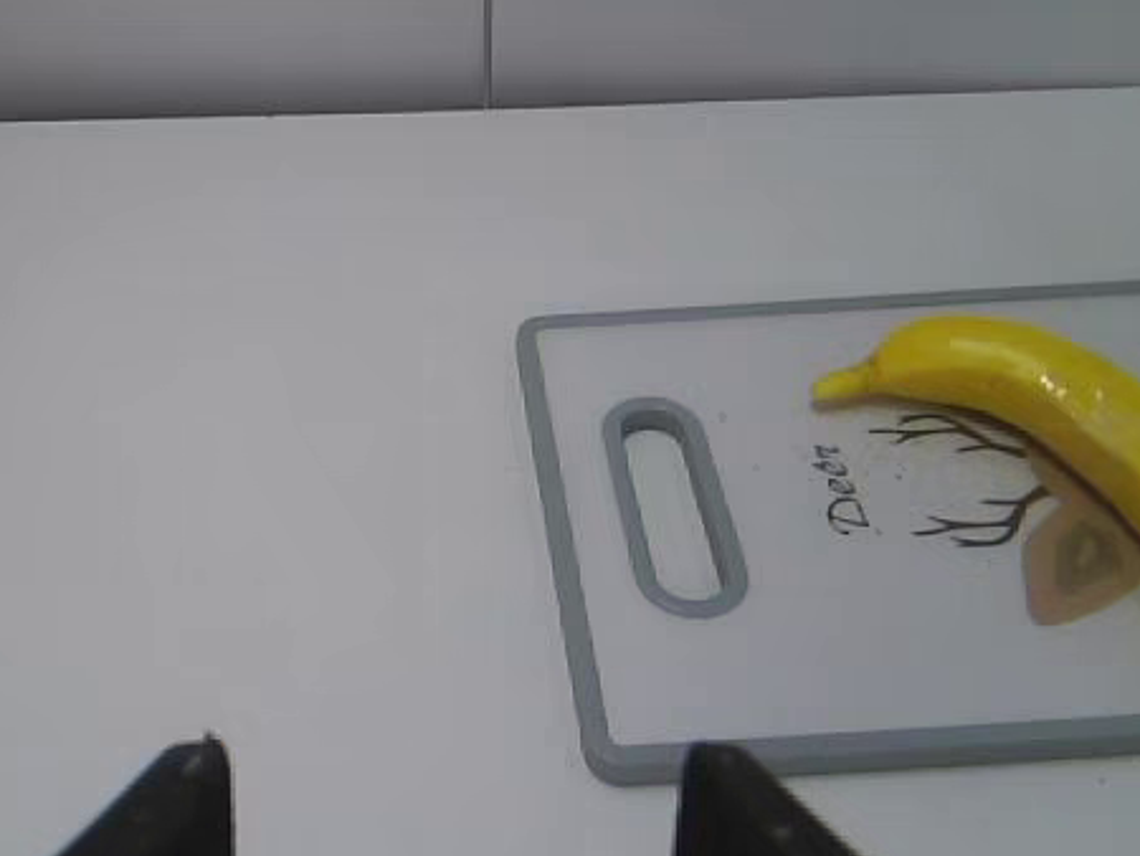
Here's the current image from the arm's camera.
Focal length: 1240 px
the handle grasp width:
1.6 inches.
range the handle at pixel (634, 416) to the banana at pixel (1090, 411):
6.5 inches.
